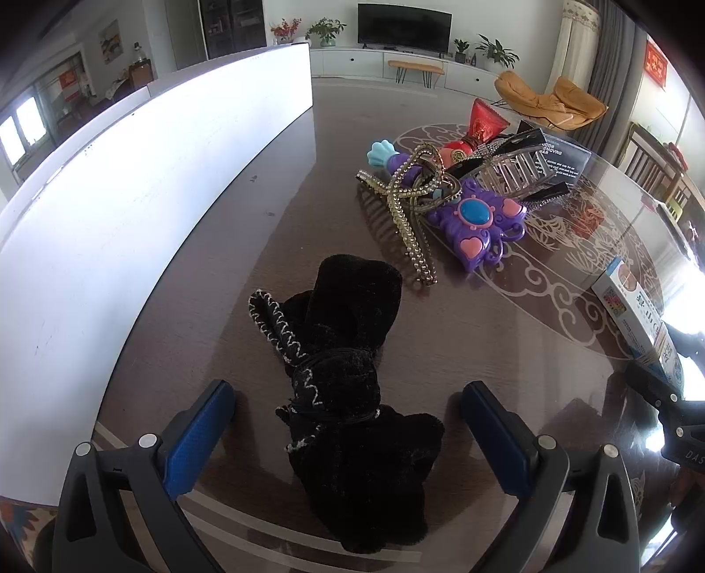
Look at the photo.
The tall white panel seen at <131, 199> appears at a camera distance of 11.0 centimeters.
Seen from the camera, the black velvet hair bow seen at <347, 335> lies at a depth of 10.4 centimeters.
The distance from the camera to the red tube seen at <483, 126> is 19.7 centimeters.
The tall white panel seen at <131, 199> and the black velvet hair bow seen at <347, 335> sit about 14.1 centimeters from each other.
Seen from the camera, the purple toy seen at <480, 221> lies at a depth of 14.3 centimeters.
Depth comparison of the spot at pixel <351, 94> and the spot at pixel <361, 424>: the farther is the spot at pixel <351, 94>.
